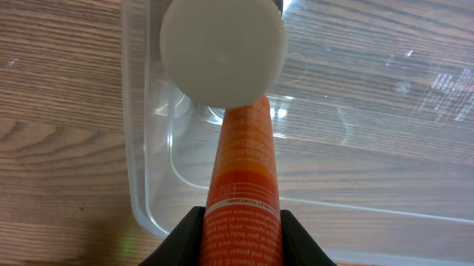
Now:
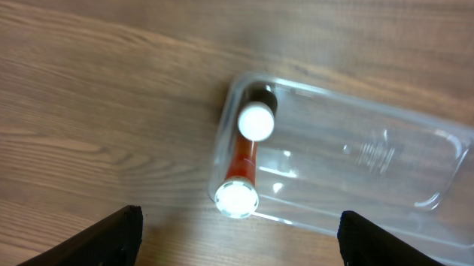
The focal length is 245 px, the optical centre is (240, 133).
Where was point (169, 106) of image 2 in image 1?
[58, 27]
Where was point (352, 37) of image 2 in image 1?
out of view
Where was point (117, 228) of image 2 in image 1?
on the gripper
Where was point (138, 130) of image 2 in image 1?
[16, 80]
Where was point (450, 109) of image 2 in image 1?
out of view
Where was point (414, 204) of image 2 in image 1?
out of view
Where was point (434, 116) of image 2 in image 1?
out of view
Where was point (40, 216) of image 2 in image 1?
out of view
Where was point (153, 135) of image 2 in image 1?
[48, 88]
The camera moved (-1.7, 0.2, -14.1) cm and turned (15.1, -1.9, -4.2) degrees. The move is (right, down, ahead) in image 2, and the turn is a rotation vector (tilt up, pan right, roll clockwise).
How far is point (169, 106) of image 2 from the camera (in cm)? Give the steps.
In image 1: (58, 27)
Lens distortion: small
With the camera's turn undone = (58, 27) rotated by (-15.1, 1.9, 4.2) degrees = (89, 88)
Shift in x = 89 - 169 = -80 px
Pixels from centre = 89 - 240 = -151 px
Depth = (focal length * move right - pixels from centre * move ahead) / shift = (245 * (-1.7) - (-151) * (-14.1)) / (-80) = (-416.5 - 2129.1) / (-80) = -2545.6 / (-80) = 31.8 cm
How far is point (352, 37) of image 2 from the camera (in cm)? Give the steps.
In image 1: out of view, so can't triangulate
Estimated depth ~ 28.4 cm
